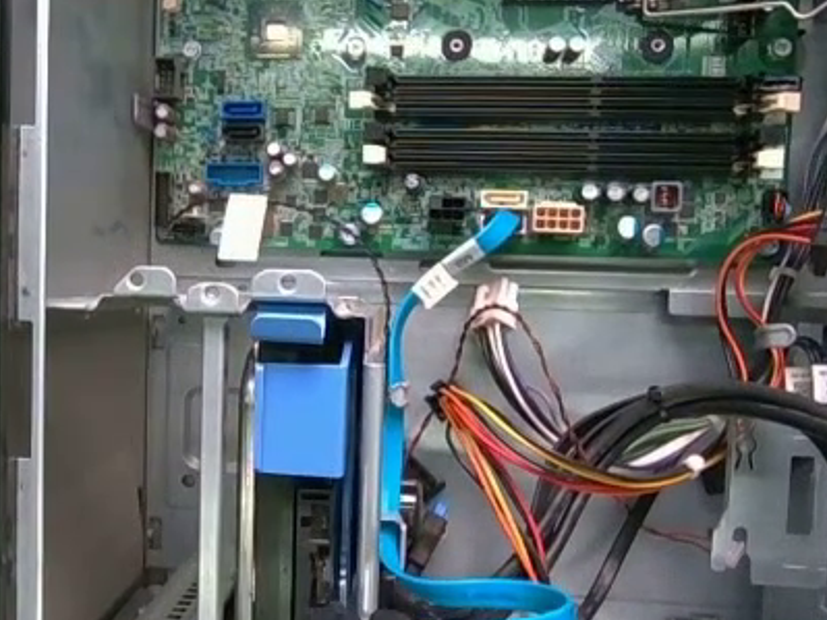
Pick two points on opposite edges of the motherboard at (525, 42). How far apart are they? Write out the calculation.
Real span: about 24.4 cm
Endpoints: (158, 42), (799, 42)
Apparent span = 799 - 158 = 641 px
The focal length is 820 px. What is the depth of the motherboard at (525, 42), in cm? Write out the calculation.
Distance from the camera = focal length * real span / apparent span = 820 * 24.4 / 641 = 31.2 cm
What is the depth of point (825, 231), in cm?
26.6
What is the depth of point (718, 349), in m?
0.32
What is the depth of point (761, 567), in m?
0.27
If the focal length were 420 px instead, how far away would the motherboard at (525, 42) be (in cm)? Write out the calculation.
Distance from the camera = focal length * real span / apparent span = 420 * 24.4 / 641 = 16.0 cm
